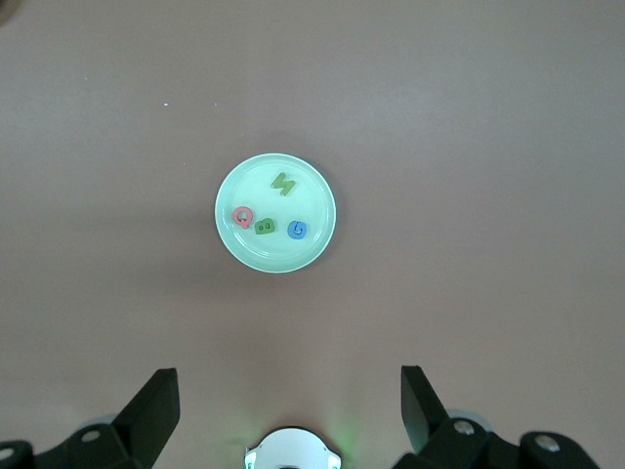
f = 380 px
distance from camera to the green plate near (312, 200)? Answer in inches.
25.0 inches, roughly.
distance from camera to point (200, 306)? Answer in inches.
26.9 inches, roughly.
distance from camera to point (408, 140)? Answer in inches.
24.2 inches, roughly.
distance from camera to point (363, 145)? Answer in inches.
24.3 inches, roughly.
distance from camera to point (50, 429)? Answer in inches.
29.3 inches, roughly.
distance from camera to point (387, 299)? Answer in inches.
26.4 inches, roughly.
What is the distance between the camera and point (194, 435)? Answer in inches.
Roughly 29.1 inches.
